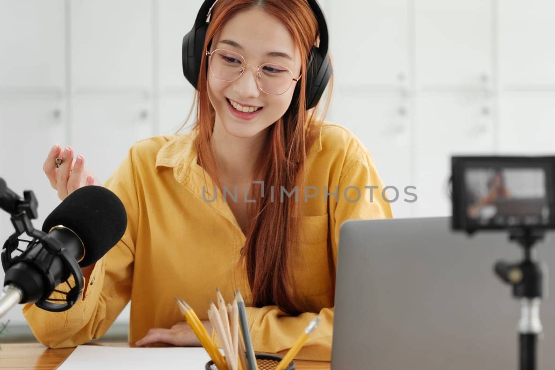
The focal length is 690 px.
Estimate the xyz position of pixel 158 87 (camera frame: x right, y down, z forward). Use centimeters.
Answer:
(-52, -42, 303)

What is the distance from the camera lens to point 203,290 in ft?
4.60

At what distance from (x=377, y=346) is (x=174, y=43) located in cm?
250

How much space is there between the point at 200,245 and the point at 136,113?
1740 mm

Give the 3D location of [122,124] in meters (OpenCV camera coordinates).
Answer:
(-0.67, -0.26, 3.03)

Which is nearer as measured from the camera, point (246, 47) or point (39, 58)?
point (246, 47)

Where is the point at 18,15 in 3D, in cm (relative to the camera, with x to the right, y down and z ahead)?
(-109, -72, 297)

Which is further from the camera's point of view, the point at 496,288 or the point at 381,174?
the point at 381,174

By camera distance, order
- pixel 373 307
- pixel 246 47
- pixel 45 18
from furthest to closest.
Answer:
pixel 45 18 → pixel 246 47 → pixel 373 307

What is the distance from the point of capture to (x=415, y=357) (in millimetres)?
717

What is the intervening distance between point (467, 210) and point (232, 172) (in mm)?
1073

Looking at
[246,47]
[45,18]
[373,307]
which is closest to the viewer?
[373,307]

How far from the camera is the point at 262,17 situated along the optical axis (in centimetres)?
132

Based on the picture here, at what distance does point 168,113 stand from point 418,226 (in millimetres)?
2454

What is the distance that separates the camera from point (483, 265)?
707mm

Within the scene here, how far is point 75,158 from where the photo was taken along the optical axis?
1164 mm

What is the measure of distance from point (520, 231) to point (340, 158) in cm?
100

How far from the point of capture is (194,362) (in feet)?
3.37

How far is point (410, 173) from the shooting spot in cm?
309

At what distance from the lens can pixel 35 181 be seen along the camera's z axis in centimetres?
301

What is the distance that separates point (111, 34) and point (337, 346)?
255 cm

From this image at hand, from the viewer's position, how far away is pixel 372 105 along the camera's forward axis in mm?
3058
